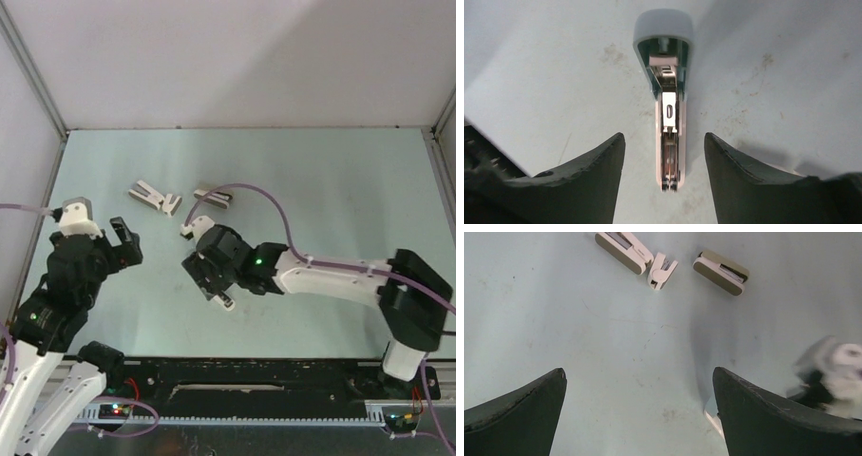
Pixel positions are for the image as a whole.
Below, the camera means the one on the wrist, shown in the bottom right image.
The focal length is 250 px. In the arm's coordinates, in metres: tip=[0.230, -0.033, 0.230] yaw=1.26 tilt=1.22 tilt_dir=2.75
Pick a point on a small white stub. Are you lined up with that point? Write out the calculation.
Small white stub: at (661, 263)
Going straight down, the gripper lands at: (608, 404)
Offset right in the picture: about 0.078 m
Offset up in the picture: about 0.236 m
Picture right, in the arm's axes = (cos(yaw), sin(yaw)) = (cos(1.26), sin(1.26)) = (0.306, 0.952)
Picture up, in the arm's axes = (-sin(yaw), cos(yaw)) = (-0.952, 0.306)
Move = offset right * picture right + offset up * picture up = 0.078 * (0.306, 0.952) + 0.236 * (-0.952, 0.306) = (-0.201, 0.146) m
Goal = tip + move = (0.230, -0.033) + (-0.201, 0.146) = (0.029, 0.113) m
Length of the move = sqrt((-0.201)^2 + 0.146^2) = 0.248 m
Lined up (within 0.02 m)? 0.248 >= 0.02, so no
